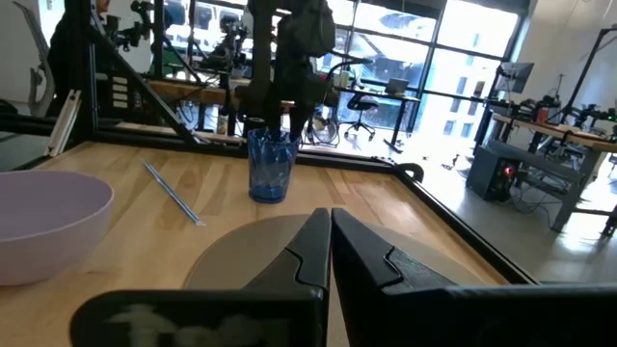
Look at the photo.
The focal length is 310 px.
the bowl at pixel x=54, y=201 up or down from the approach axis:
Down.
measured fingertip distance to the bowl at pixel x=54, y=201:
0.39 metres.
